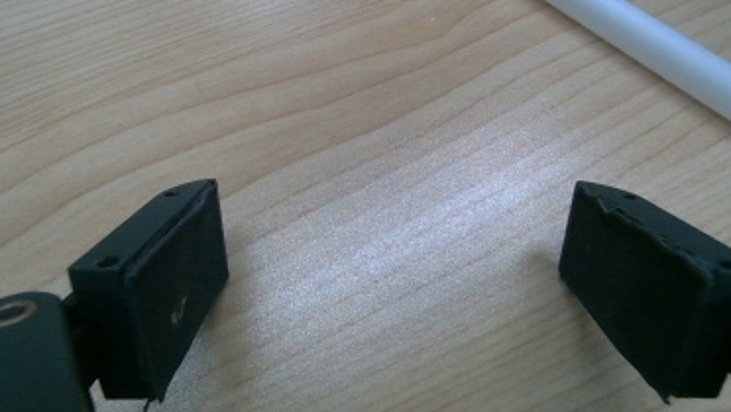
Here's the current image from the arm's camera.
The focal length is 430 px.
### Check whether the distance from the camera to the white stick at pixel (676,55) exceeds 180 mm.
no

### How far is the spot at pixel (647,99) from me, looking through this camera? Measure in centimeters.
I'd estimate 12.7 cm.

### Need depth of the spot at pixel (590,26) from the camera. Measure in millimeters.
Its depth is about 135 mm.

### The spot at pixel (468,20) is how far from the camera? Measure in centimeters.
Estimated at 14.0 cm.

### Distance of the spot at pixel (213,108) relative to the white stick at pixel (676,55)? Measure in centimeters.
Roughly 13.7 cm.

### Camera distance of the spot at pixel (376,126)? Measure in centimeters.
About 12.2 cm.

